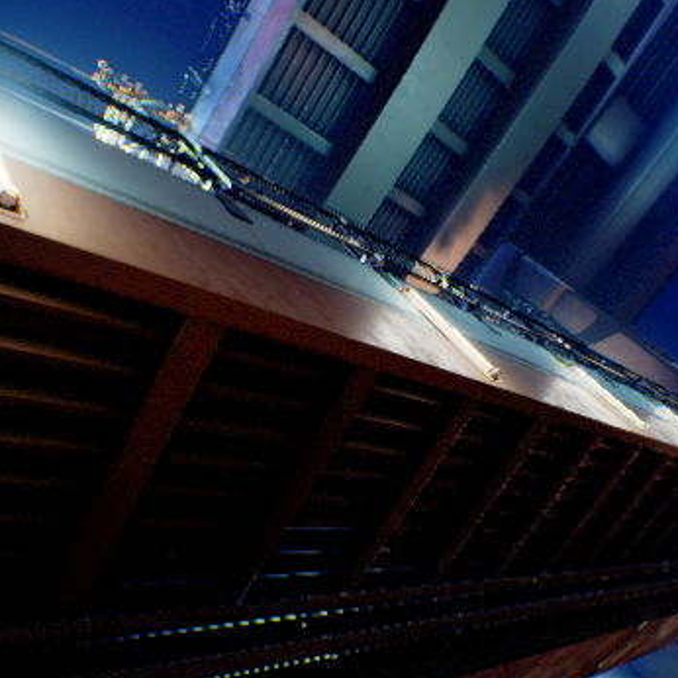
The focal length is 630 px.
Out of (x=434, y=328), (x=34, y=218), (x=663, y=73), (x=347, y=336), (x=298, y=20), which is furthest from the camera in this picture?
(x=663, y=73)

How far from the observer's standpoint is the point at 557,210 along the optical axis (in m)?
32.3

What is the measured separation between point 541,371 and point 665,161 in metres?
27.1

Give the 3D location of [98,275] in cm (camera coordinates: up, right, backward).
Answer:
(38, -146, -399)

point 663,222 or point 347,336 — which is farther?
point 663,222

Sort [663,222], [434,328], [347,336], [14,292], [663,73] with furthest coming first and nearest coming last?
[663,222] → [663,73] → [434,328] → [347,336] → [14,292]

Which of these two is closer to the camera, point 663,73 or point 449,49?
point 449,49

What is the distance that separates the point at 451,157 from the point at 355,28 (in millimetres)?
6646

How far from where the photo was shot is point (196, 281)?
447 cm

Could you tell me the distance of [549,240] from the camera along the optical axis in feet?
109

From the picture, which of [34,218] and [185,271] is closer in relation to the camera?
[34,218]

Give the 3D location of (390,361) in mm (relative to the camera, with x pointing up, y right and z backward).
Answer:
(-225, 500, -5844)

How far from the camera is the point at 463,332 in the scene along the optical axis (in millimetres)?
8461

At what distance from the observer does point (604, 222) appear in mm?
32271

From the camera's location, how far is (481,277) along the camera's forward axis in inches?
1242

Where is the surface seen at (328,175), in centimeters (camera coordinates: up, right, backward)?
(546, -29, -2175)

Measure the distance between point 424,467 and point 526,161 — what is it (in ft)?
68.0

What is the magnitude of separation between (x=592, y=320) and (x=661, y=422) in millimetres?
15049

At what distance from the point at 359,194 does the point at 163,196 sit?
16.9 meters

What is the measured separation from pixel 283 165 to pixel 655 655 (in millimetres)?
22274

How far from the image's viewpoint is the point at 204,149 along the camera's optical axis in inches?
311

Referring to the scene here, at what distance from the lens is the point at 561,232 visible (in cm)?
3336

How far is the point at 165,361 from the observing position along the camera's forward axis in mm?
4620
